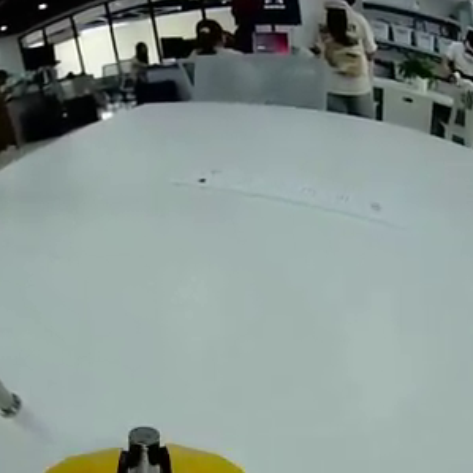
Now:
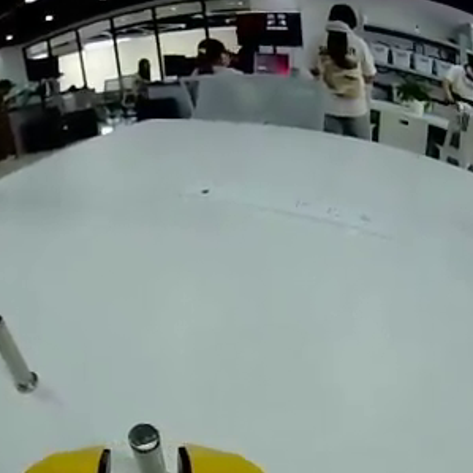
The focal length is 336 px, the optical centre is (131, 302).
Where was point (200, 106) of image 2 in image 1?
[199, 88]
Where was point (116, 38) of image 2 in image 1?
[112, 23]
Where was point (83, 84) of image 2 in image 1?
[80, 70]
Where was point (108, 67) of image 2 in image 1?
[105, 52]
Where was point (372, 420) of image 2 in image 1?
[381, 447]
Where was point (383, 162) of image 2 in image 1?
[391, 143]
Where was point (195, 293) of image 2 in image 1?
[190, 299]
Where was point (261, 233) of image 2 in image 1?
[264, 226]
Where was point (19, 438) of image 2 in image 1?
[2, 468]
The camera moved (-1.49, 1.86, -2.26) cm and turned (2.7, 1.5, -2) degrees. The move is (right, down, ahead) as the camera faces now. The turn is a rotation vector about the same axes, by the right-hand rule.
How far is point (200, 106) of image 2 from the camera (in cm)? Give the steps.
Match in image 1: (199, 88)
Lens distortion: too large to triangulate
Depth ~ 103.6 cm
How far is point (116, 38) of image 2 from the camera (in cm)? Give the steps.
Match in image 1: (112, 23)
Lens distortion: too large to triangulate
Depth ~ 422.5 cm
